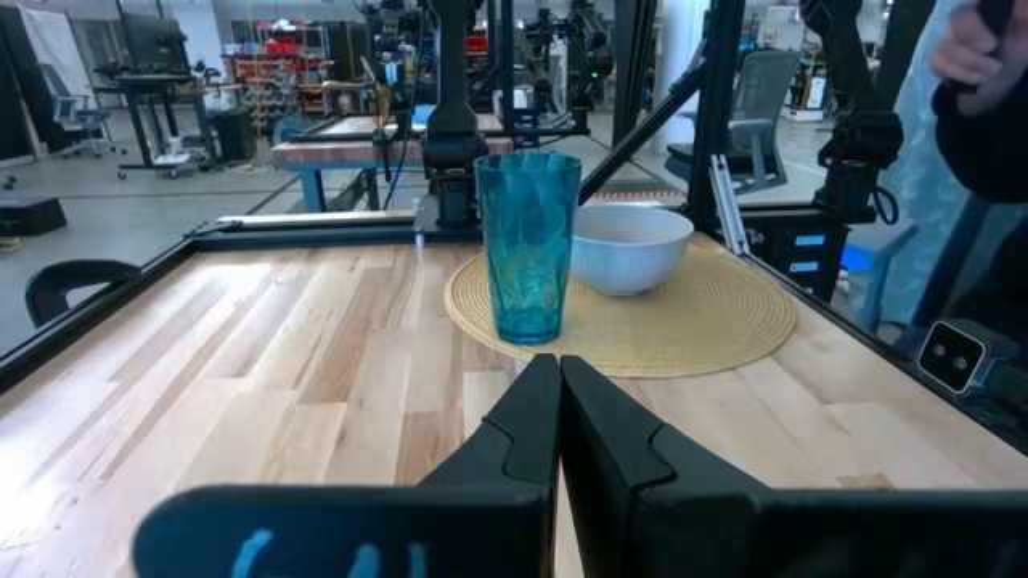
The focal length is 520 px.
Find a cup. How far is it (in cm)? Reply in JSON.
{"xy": [526, 183], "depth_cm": 40.8}
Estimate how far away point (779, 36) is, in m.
3.845
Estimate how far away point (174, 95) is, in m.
4.265
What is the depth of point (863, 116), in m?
0.740
